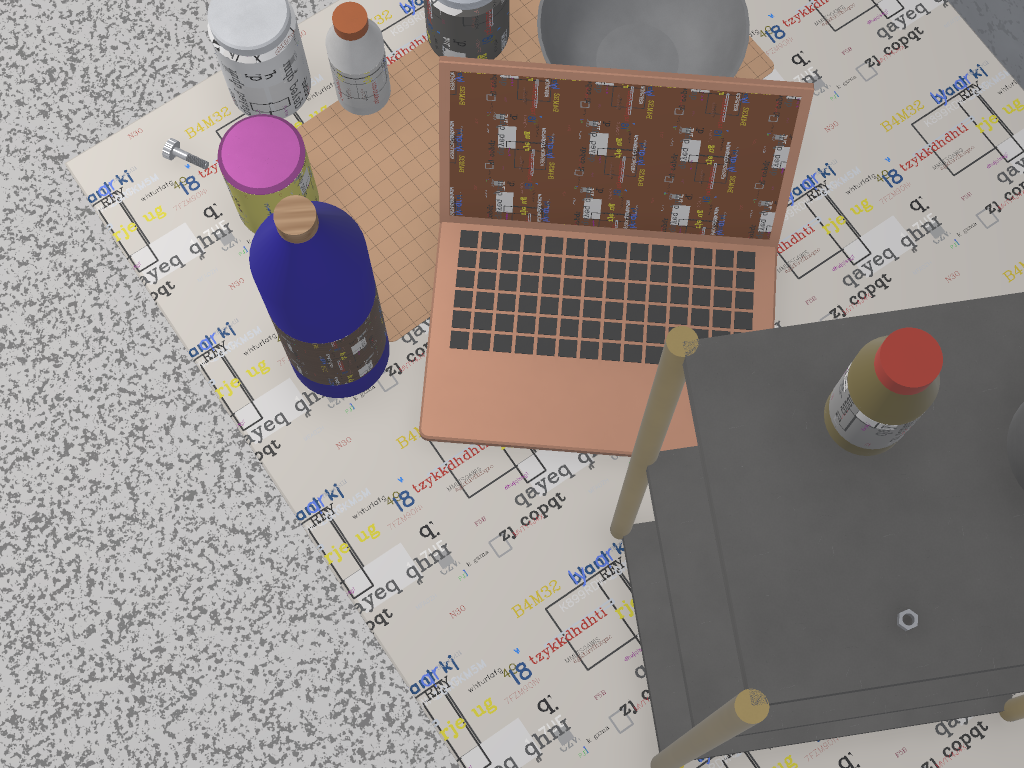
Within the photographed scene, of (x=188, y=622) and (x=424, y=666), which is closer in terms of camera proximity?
(x=424, y=666)

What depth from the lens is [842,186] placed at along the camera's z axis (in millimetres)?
1475

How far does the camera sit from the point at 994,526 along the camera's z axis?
2.813 ft

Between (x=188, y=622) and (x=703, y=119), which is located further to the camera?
(x=188, y=622)

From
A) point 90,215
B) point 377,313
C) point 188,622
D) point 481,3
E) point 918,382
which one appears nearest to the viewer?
point 918,382

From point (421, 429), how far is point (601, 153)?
0.923 ft

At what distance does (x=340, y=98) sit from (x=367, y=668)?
0.802 meters

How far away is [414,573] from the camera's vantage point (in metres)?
1.374

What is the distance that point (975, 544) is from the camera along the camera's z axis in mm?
855

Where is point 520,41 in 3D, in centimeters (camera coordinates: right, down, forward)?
(0.8, -32.0, 151.5)

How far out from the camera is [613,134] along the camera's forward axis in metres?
1.353

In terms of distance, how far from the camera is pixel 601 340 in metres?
1.420

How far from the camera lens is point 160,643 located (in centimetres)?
200.8

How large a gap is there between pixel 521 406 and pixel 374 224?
21.9cm

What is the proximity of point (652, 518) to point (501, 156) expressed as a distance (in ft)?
1.099

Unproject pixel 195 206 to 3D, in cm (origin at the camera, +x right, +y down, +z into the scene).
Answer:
(-28.7, -16.1, 146.9)

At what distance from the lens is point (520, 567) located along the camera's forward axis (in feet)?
4.513
